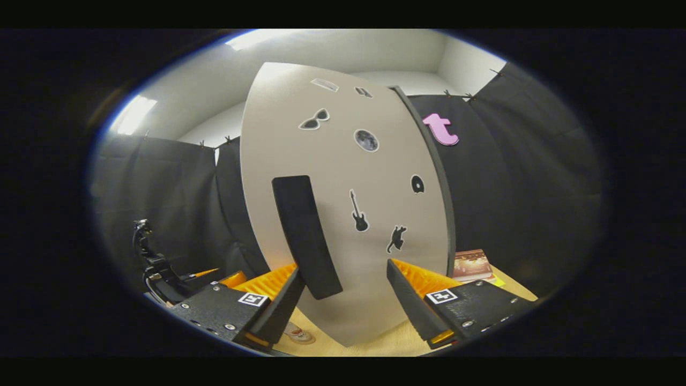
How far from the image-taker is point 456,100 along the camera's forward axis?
303 millimetres

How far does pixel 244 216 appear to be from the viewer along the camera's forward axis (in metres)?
0.458

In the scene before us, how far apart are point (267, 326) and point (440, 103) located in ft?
1.770

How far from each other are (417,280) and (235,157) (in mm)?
561

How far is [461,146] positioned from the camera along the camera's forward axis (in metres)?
0.317

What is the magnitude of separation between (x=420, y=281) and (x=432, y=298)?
0.092 feet

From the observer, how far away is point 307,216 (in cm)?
11.2

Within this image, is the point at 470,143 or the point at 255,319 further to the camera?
the point at 470,143

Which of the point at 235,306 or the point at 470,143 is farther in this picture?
the point at 470,143

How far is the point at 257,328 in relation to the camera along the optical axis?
48mm

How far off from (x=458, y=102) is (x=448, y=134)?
0.143m

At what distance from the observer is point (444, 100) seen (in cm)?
31.5

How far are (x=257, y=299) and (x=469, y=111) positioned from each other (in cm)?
56.5

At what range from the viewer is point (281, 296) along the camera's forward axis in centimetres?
7.9

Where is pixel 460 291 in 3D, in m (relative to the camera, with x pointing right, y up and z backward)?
(0.057, -0.043, -0.059)

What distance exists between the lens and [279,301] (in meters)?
0.075

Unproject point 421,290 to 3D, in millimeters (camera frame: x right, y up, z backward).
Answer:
(45, -50, -79)

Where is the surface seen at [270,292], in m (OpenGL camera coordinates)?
(-0.038, -0.052, -0.082)

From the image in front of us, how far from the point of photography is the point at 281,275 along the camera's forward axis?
4.08 inches

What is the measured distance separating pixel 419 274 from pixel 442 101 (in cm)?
48.1
